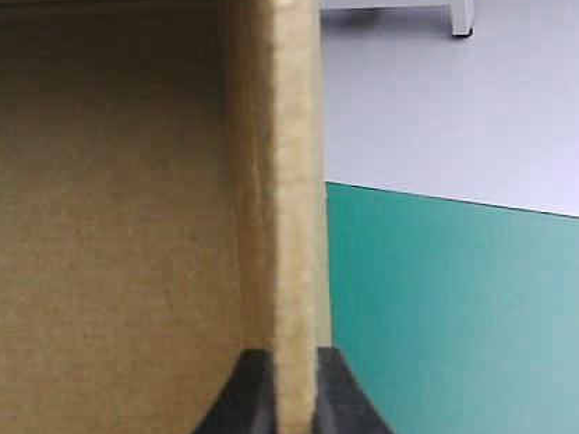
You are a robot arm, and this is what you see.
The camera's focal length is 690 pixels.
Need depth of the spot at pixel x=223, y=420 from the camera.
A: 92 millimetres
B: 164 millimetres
A
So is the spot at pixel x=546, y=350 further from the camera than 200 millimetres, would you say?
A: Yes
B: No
A
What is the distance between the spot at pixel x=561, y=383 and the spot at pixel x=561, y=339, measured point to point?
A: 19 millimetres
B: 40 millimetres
B
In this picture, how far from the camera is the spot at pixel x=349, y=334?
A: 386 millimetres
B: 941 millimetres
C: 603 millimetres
C
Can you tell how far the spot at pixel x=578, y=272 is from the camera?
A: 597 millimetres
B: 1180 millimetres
A
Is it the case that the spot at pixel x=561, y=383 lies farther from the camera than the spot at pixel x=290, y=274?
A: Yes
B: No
A
